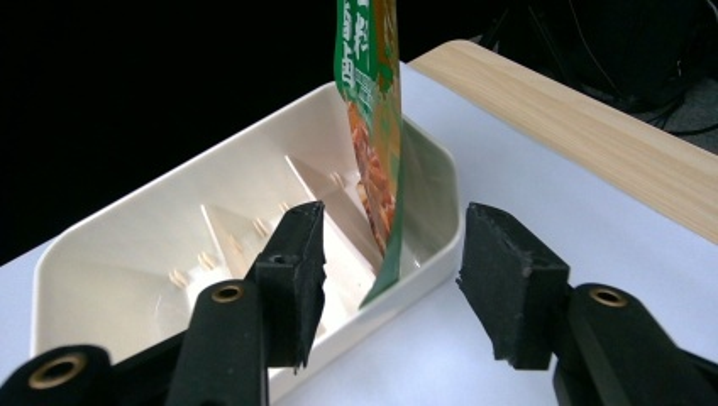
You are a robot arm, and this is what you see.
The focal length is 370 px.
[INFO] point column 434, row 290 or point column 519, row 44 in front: Point column 434, row 290.
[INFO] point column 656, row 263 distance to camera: 22.5 cm.
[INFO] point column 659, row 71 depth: 101.2 cm.
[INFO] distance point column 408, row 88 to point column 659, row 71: 101.9 cm.
